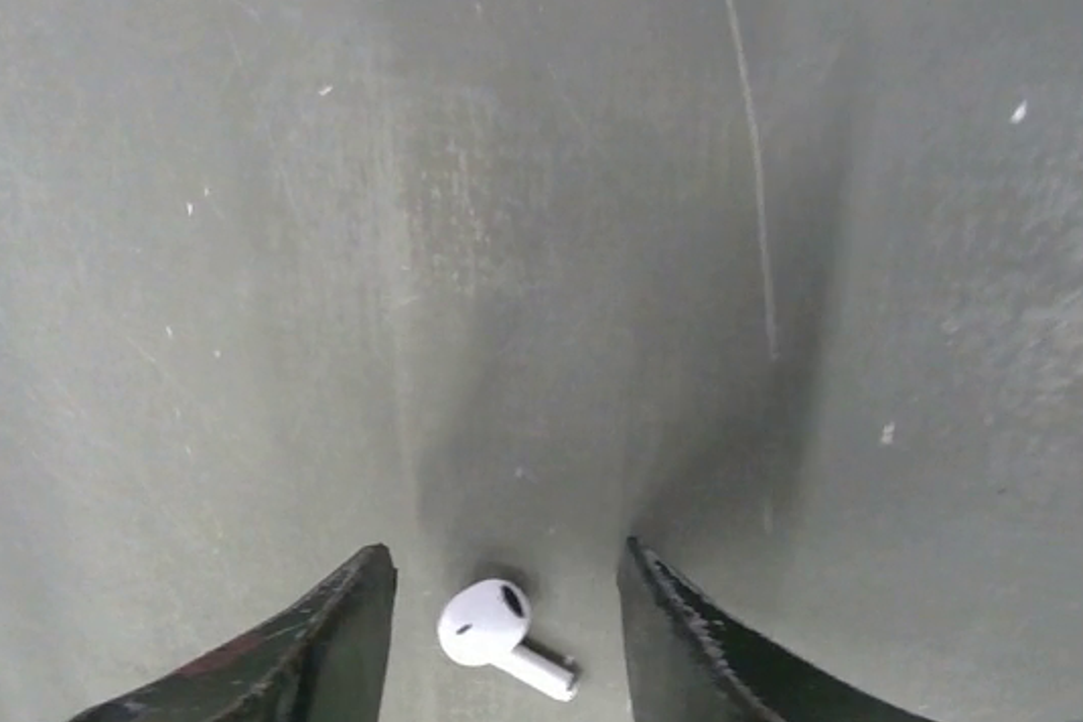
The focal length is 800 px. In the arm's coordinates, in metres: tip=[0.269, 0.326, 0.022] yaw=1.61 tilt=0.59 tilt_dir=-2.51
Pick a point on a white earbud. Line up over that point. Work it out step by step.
White earbud: at (485, 619)
Where the gripper would land: (526, 540)
Offset right in the picture ~ -0.007 m
Offset up in the picture ~ -0.015 m
Picture right, in the arm's axes = (cos(yaw), sin(yaw)) = (cos(1.61), sin(1.61)) = (-0.039, 0.999)
Picture up, in the arm's axes = (-sin(yaw), cos(yaw)) = (-0.999, -0.039)
Move = offset right * picture right + offset up * picture up = -0.007 * (-0.039, 0.999) + (-0.015) * (-0.999, -0.039) = (0.015, -0.006) m
Goal = tip + move = (0.269, 0.326) + (0.015, -0.006) = (0.284, 0.320) m
Length of the move = sqrt(0.015**2 + (-0.006)**2) = 0.016 m
Lined up already (within 0.02 m)? 0.016 < 0.02, so yes
